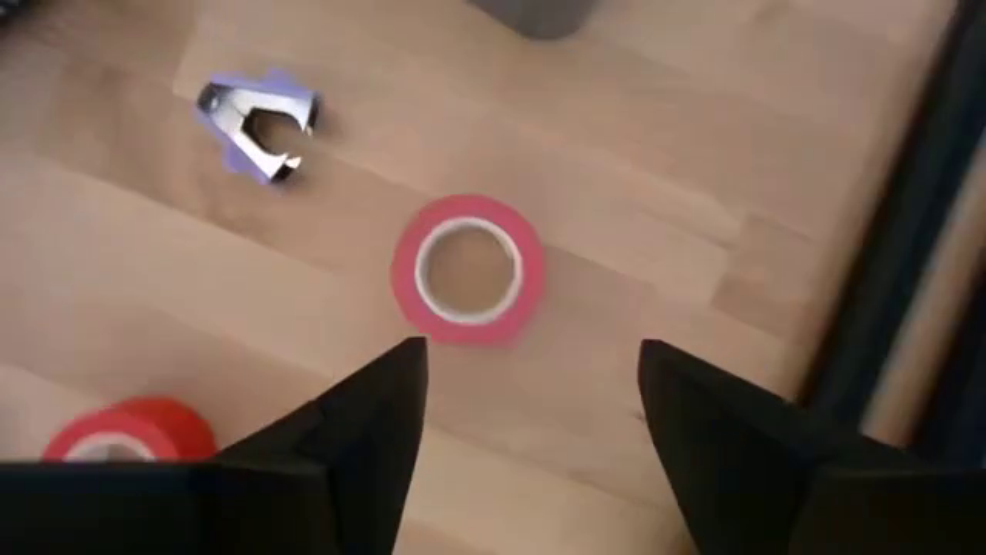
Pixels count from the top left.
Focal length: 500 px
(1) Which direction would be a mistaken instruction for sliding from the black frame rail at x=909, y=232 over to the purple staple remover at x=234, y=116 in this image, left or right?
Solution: right
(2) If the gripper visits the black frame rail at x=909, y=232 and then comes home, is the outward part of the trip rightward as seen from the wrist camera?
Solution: yes
